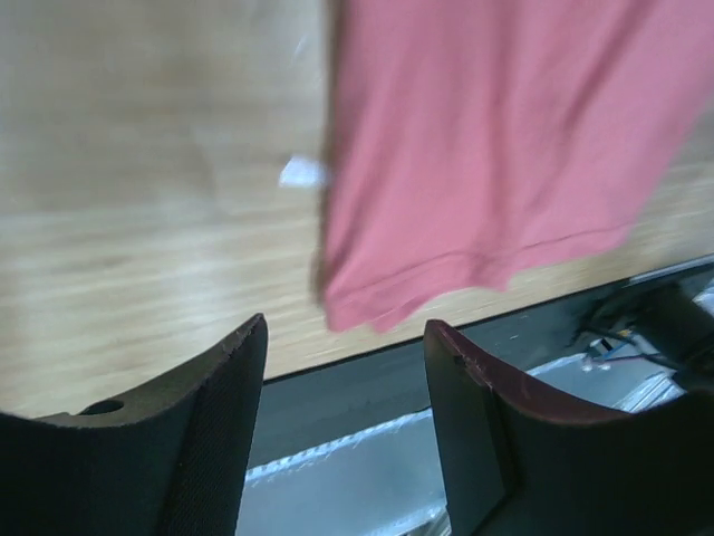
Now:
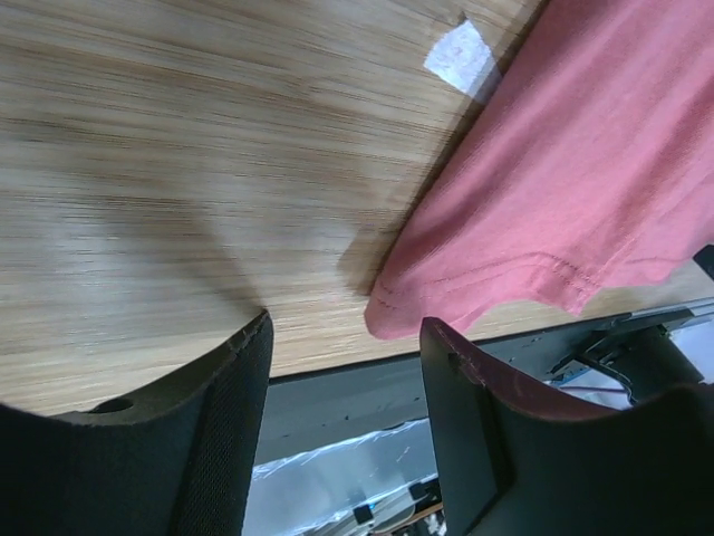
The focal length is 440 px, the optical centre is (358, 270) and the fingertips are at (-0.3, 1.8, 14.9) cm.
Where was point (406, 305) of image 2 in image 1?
[343, 308]
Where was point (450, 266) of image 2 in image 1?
[366, 276]
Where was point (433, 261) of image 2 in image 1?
[348, 276]
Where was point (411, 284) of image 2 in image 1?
[340, 293]
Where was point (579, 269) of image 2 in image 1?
[487, 258]
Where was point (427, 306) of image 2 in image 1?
[359, 306]
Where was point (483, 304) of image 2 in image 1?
[415, 297]
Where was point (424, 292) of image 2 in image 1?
[353, 297]
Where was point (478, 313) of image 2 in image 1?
[414, 304]
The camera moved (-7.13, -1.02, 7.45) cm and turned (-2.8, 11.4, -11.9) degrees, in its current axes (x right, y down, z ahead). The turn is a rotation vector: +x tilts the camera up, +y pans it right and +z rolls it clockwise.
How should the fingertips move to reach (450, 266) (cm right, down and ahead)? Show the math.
Match in image 1: (366, 276)
Lens distortion: small
Without the rotation = (366, 276) rotated by (2.8, -11.4, 11.9) degrees = (279, 247)
Disparity in x = 279 − 450 = -171 px
Pixels from centre = 279 − 358 = -79 px
Depth = (focal length × move right − pixels from centre × move ahead) / disparity = (440 × (-7.13) − (-79) × 7.45) / (-171) = (-3137.2 − (-588.55)) / (-171) = -2548.65 / (-171) = 14.9 cm
Right of the camera = (x − centre x) × depth / focal length = (450 − 358) × 14.9 / 440 = 3.1 cm
Down from the camera = (y − centre y) × depth / focal length = (266 − 270) × 14.9 / 440 = -0.1 cm
Offset = (right, down, depth) − fingertips = (3.1, -0.1, 14.9) − (-0.3, 1.8, 14.9) = (3.4, -1.9, 0.0) cm
Between the fingers? maybe
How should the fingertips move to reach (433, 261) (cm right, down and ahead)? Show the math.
Match in image 1: (348, 276)
Lens distortion: small
Without the rotation = (348, 276) rotated by (2.8, -11.4, 11.9) degrees = (261, 243)
Disparity in x = 261 − 433 = -172 px
Pixels from centre = 261 − 358 = -97 px
Depth = (focal length × move right − pixels from centre × move ahead) / disparity = (440 × (-7.13) − (-97) × 7.45) / (-172) = (-3137.2 − (-722.65)) / (-172) = -2414.55 / (-172) = 14.0 cm
Right of the camera = (x − centre x) × depth / focal length = (433 − 358) × 14.0 / 440 = 2.4 cm
Down from the camera = (y − centre y) × depth / focal length = (261 − 270) × 14.0 / 440 = -0.3 cm
Offset = (right, down, depth) − fingertips = (2.4, -0.3, 14.0) − (-0.3, 1.8, 14.9) = (2.7, -2.1, -0.9) cm
Between the fingers? no
